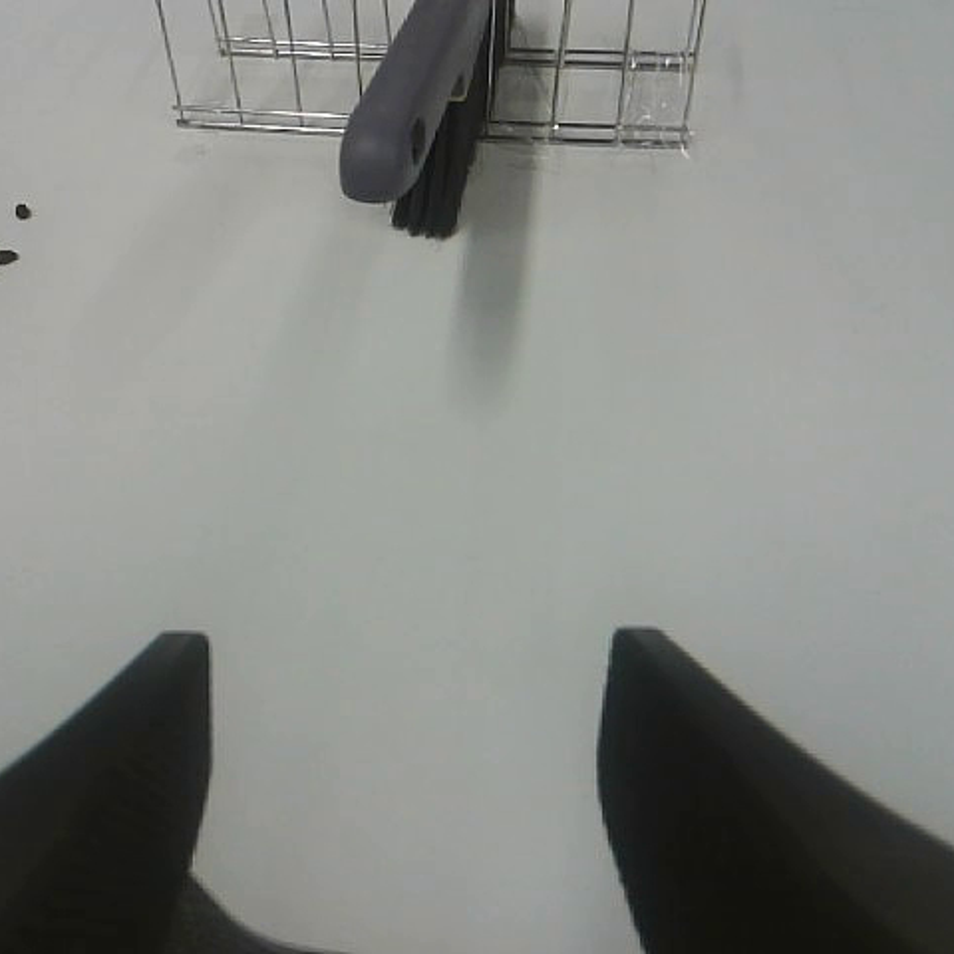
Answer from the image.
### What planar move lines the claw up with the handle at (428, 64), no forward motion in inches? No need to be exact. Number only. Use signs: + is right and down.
[1, -3]

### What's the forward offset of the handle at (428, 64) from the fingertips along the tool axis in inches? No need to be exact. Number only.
12

